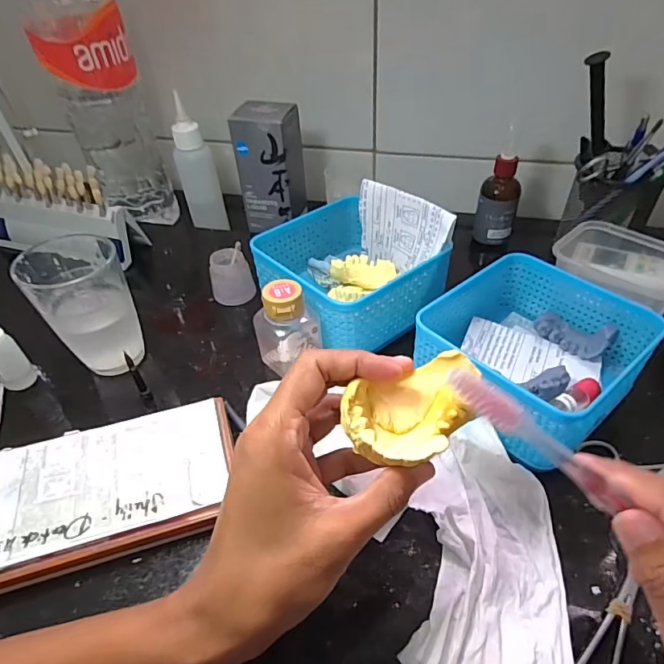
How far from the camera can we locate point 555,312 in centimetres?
37.8

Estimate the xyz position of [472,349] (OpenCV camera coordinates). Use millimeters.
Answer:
(112, 18, 363)

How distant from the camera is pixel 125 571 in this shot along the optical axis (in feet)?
0.865

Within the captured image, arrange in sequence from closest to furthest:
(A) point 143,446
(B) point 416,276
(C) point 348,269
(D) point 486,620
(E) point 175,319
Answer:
(D) point 486,620 → (A) point 143,446 → (B) point 416,276 → (C) point 348,269 → (E) point 175,319

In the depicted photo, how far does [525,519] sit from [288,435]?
0.563ft

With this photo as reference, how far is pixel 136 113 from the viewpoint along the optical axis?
56.0cm

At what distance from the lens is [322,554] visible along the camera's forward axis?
182mm

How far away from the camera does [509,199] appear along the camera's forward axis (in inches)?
20.26

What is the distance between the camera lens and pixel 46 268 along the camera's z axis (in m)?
0.367

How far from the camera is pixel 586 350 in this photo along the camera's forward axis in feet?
1.153

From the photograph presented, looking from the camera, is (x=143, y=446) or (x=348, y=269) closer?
(x=143, y=446)

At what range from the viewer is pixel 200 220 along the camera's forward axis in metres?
0.576

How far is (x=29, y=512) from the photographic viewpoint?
272 millimetres

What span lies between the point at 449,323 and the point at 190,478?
0.729ft

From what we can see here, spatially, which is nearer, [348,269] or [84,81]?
[348,269]

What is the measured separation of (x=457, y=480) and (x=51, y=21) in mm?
547

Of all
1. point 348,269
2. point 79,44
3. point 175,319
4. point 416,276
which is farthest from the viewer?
point 175,319

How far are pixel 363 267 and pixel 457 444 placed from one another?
0.618 ft

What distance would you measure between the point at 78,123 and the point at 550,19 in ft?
1.913

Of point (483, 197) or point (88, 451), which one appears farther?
point (483, 197)

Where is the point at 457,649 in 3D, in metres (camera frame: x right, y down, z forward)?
(0.065, 0.164, 0.213)

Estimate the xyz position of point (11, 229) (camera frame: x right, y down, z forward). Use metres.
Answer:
(-0.340, -0.101, 0.543)

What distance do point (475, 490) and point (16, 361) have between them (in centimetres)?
35.9
